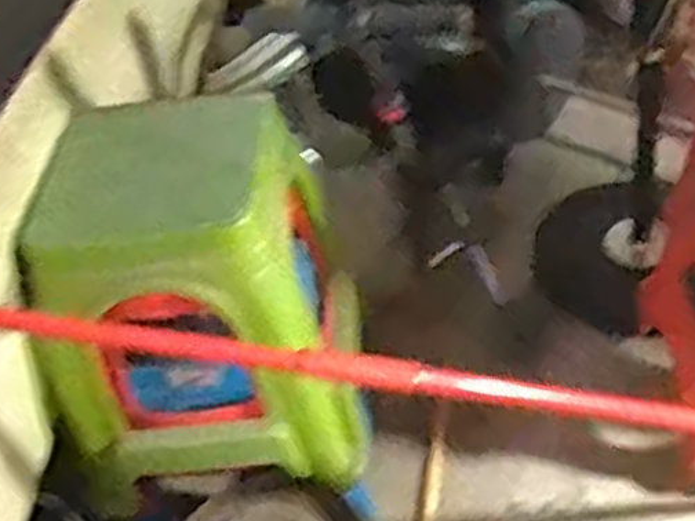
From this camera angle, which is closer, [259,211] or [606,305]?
[259,211]

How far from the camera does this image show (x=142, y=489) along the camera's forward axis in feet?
4.489

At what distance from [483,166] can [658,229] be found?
466 mm

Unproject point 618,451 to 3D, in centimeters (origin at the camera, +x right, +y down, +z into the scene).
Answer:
(43.4, 30.6, 153.4)

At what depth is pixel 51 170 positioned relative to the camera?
121.2cm

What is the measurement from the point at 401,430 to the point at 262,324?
62.9 cm

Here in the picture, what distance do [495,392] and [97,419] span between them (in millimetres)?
516

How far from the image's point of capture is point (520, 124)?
2070mm

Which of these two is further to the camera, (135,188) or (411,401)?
(411,401)

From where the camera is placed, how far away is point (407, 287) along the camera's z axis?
1.751 metres

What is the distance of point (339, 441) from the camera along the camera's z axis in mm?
1366

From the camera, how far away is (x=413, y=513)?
5.137 feet

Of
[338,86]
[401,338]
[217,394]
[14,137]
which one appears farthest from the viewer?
[401,338]

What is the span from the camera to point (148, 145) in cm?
126.5

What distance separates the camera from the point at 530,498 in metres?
1.556

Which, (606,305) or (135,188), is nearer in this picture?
(135,188)

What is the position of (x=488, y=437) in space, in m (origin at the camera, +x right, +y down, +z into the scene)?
(0.228, 0.284, 1.556)

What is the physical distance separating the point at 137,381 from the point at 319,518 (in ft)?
0.945

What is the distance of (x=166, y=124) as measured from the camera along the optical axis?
1.291 meters

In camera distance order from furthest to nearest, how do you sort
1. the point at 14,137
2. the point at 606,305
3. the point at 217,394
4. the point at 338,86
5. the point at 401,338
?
the point at 606,305, the point at 401,338, the point at 338,86, the point at 217,394, the point at 14,137

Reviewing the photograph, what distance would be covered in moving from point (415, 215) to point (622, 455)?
1.767 feet

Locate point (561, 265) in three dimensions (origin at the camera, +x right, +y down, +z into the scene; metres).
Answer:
(0.464, 0.011, 2.058)

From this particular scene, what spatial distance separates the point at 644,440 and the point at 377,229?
1.970ft
